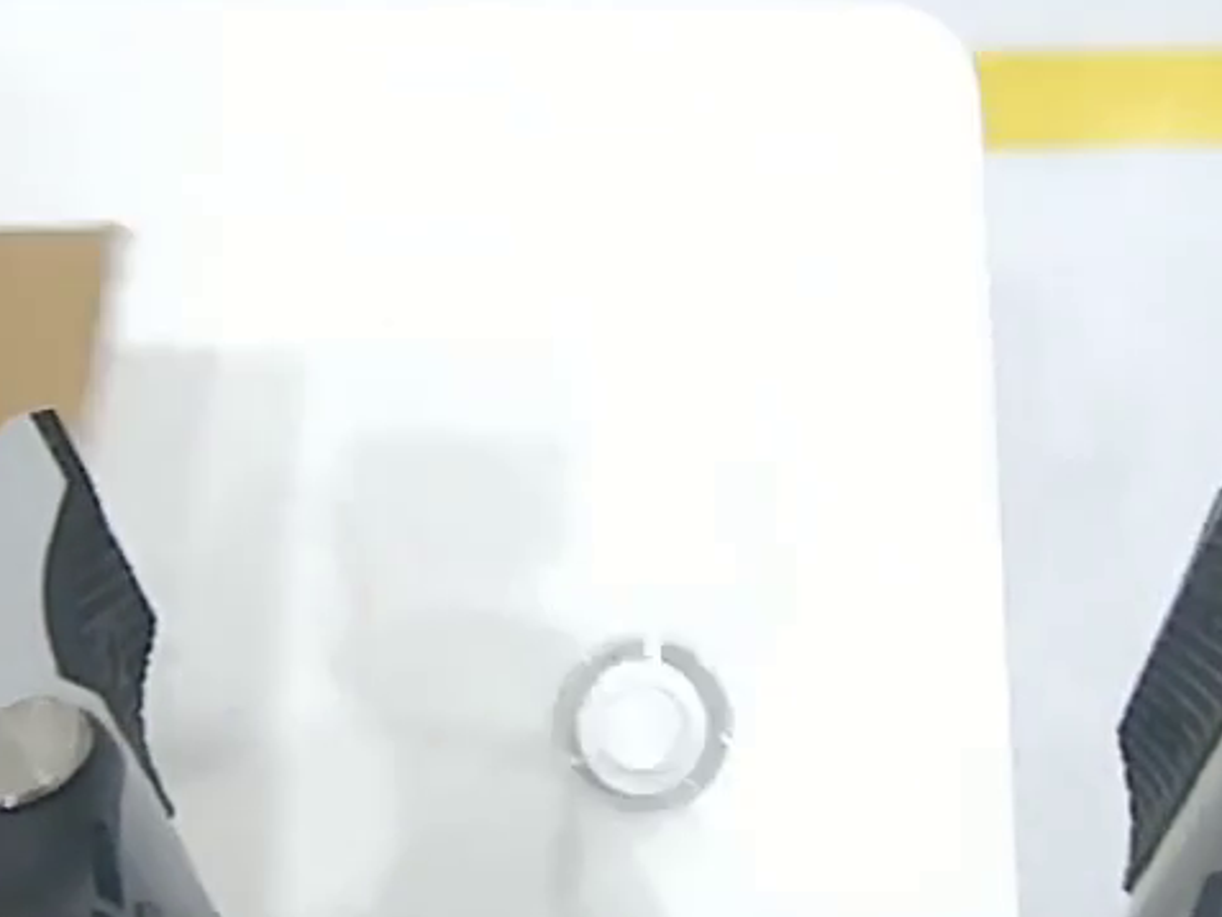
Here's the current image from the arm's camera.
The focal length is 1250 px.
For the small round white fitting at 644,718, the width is 5cm.
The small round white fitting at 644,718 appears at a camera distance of 34cm.
